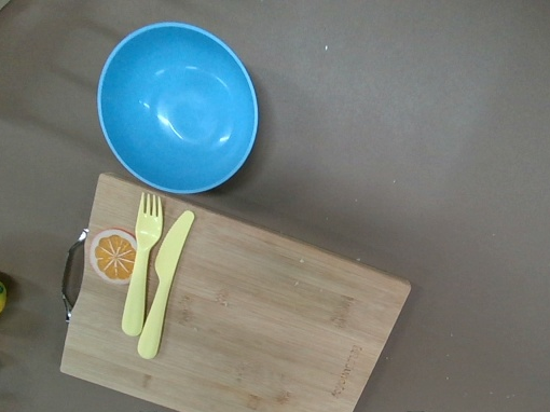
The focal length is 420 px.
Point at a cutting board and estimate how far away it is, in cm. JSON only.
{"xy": [278, 324], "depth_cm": 44.5}
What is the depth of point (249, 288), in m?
0.434
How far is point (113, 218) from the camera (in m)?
0.416
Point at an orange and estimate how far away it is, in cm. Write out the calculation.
Pixel: (113, 245)
Edge pixels: (91, 250), (134, 260)
Apparent size = sqrt((134 - 91)**2 + (260 - 250)**2) = 44 px
True size ~ 4.5 cm
Distance from the camera = focal length * true size / apparent size = 420 * 4.5 / 44 = 43.0 cm
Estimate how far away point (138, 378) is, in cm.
47.1
